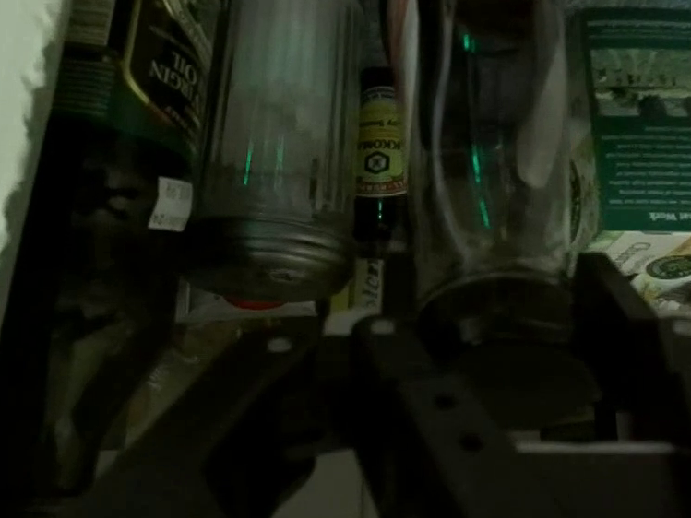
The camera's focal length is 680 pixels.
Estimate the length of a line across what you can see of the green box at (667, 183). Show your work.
Actual span ~ 13.2 cm
Edges: (663, 9), (670, 289)
Span in the image = sqrt((670 - 663)**2 + (289 - 9)**2) = 280 px
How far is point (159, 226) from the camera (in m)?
0.210
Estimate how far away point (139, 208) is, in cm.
20.5
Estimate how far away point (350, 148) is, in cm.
28.8
